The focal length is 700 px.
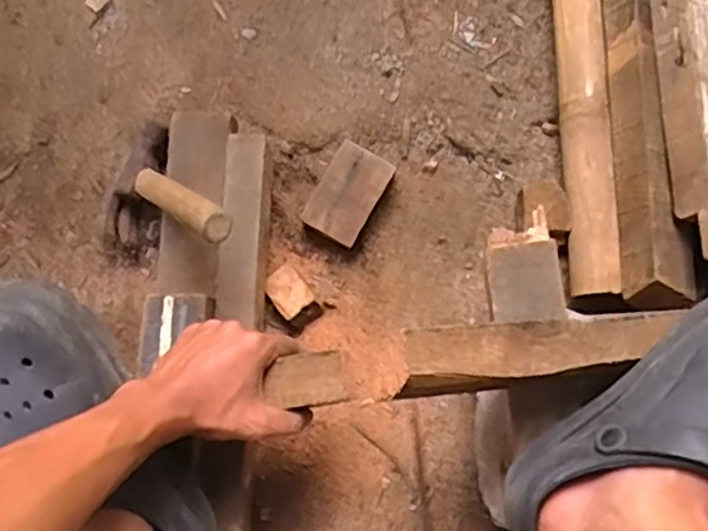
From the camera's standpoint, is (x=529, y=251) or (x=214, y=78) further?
(x=214, y=78)

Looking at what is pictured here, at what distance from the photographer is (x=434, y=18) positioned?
763 millimetres

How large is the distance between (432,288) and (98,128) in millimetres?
397

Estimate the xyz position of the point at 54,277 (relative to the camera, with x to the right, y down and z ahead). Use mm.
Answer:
(-313, 12, 735)

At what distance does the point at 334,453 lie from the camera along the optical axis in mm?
682

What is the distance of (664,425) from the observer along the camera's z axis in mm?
477

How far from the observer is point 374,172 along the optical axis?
713 millimetres

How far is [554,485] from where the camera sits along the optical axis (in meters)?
0.497

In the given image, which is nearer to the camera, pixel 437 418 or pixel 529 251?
pixel 529 251

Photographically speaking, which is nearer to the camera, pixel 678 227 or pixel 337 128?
pixel 678 227

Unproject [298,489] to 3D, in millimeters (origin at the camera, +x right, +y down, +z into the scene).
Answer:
(-54, 215, 678)

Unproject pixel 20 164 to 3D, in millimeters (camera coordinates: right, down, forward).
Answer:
(-359, -109, 759)

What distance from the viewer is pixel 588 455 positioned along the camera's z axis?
48.9cm

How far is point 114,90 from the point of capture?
764mm

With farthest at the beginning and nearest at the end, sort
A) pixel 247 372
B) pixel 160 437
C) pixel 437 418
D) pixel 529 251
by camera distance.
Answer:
1. pixel 437 418
2. pixel 529 251
3. pixel 247 372
4. pixel 160 437

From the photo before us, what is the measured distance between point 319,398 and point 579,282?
0.286m

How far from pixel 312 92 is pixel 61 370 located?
404 millimetres

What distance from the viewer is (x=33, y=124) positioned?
76.1 centimetres

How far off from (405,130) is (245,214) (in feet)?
0.666

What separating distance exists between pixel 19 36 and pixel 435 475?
0.653 metres

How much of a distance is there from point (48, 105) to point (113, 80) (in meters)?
0.075

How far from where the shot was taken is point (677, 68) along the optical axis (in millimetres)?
648

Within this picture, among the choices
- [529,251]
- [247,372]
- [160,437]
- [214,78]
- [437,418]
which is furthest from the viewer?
[214,78]
